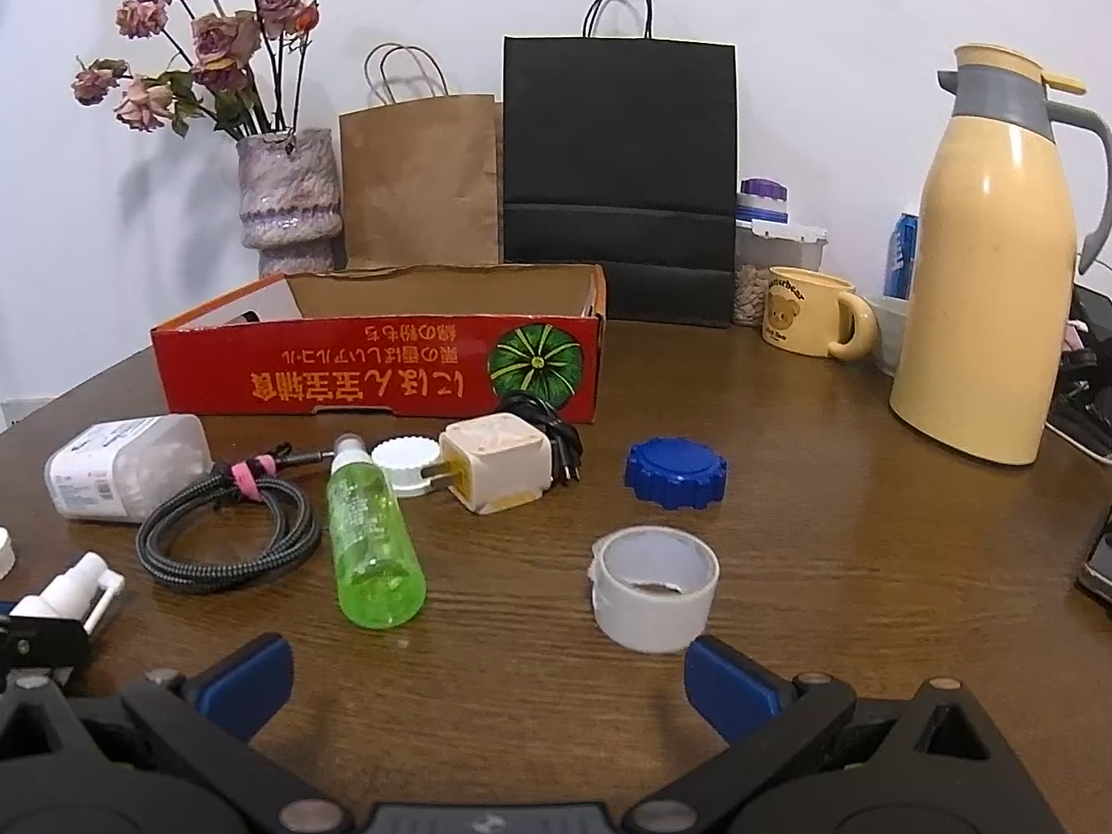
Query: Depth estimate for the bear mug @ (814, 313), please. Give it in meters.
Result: 0.509 meters
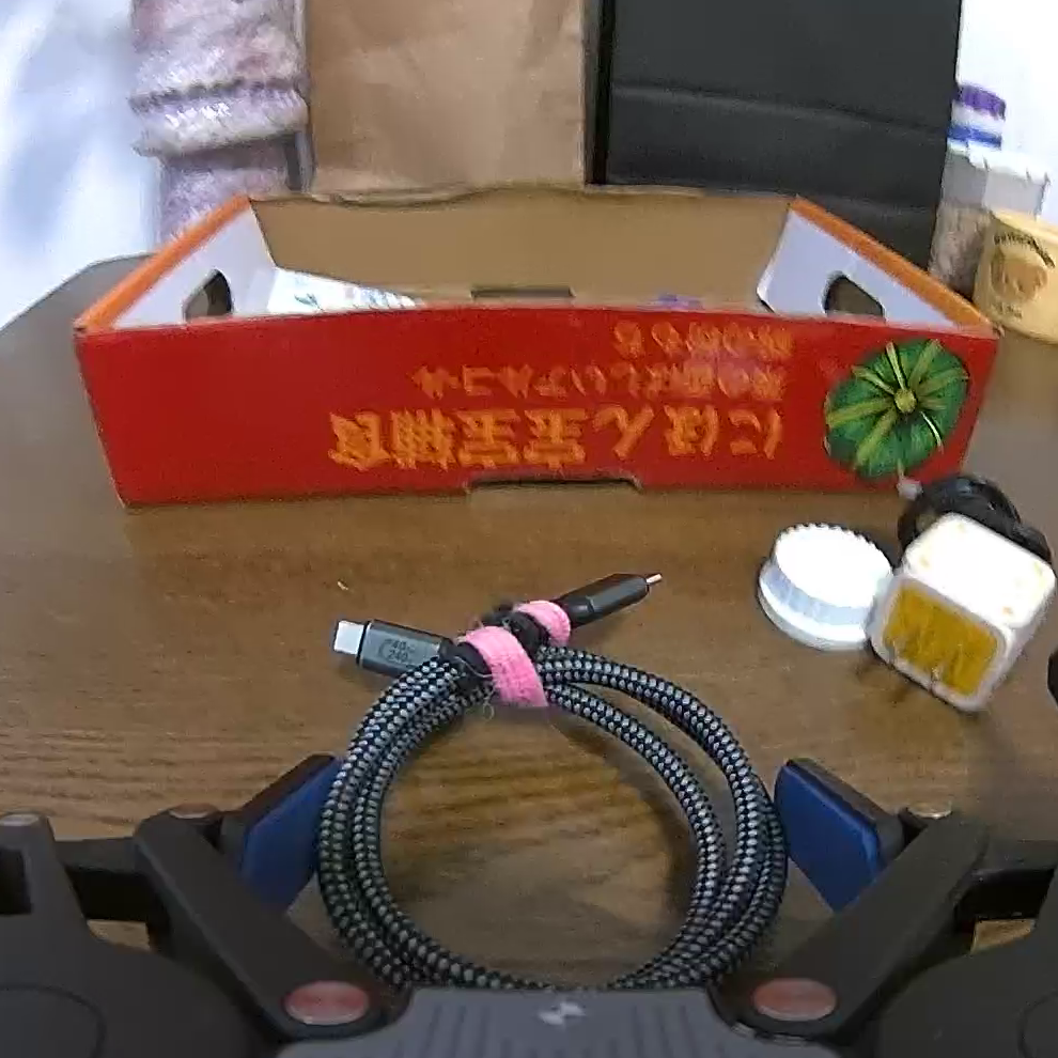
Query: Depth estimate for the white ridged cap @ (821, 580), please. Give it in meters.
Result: 0.219 meters
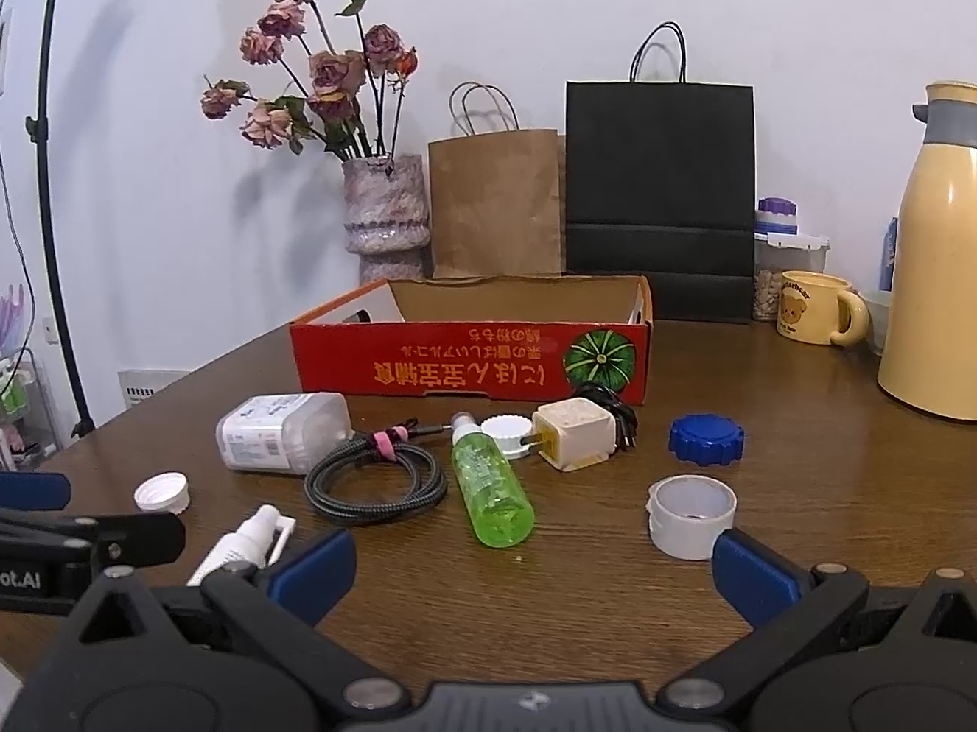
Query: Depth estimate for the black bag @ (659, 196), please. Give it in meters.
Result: 0.669 meters
